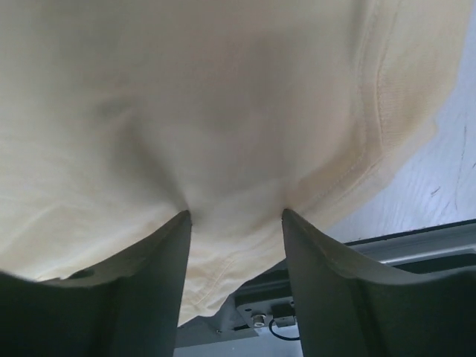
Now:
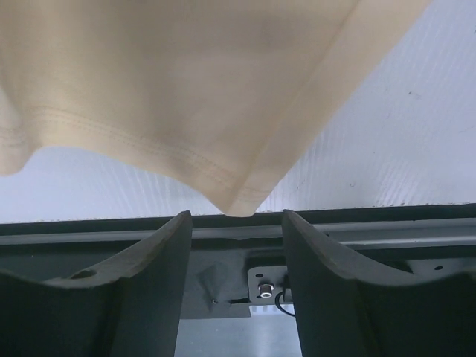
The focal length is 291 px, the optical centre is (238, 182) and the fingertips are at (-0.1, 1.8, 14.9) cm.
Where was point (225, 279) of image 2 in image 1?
[222, 315]
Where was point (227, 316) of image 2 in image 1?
[238, 338]
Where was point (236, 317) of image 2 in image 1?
[246, 337]
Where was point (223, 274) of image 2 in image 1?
[219, 312]
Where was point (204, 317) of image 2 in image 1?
[218, 341]
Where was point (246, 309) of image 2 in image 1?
[252, 331]
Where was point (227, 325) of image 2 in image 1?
[241, 344]
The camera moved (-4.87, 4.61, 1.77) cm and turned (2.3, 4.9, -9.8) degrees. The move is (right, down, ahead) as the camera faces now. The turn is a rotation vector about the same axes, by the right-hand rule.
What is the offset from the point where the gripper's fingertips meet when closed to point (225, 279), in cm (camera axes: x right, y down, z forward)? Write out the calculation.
Same point in image 1: (222, 315)
Lens distortion: small
With the camera's turn undone = (222, 315) rotated by (-2.3, -4.9, 9.8) degrees = (172, 324)
Shift in x = 172 − 225 = -53 px
Pixels from centre = 172 − 238 = -66 px
Depth = (focal length × move right − pixels from centre × move ahead) / shift = (291 × (-4.87) − (-66) × 1.77) / (-53) = (-1417.17 − (-116.82)) / (-53) = -1300.35 / (-53) = 24.5 cm
Right of the camera = (x − centre x) × depth / focal length = (225 − 238) × 24.5 / 291 = -1.1 cm
Down from the camera = (y − centre y) × depth / focal length = (279 − 182) × 24.5 / 291 = 8.2 cm
Offset = (right, down, depth) − fingertips = (-1.1, 8.2, 24.5) − (-0.1, 1.8, 14.9) = (-1.0, 6.4, 9.6) cm
If I closed now, would that point be between the fingertips? no
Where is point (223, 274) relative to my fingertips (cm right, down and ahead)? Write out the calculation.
Same point in image 1: (219, 312)
Lens distortion: small
With the camera's turn undone = (219, 312) rotated by (-2.3, -4.9, 9.8) degrees = (170, 320)
Shift in x = 170 − 223 = -53 px
Pixels from centre = 170 − 238 = -68 px
Depth = (focal length × move right − pixels from centre × move ahead) / shift = (291 × (-4.87) − (-68) × 1.77) / (-53) = (-1417.17 − (-120.36)) / (-53) = -1296.81 / (-53) = 24.5 cm
Right of the camera = (x − centre x) × depth / focal length = (223 − 238) × 24.5 / 291 = -1.3 cm
Down from the camera = (y − centre y) × depth / focal length = (274 − 182) × 24.5 / 291 = 7.7 cm
Offset = (right, down, depth) − fingertips = (-1.3, 7.7, 24.5) − (-0.1, 1.8, 14.9) = (-1.2, 5.9, 9.6) cm
If I closed now, would that point be between the fingertips? no
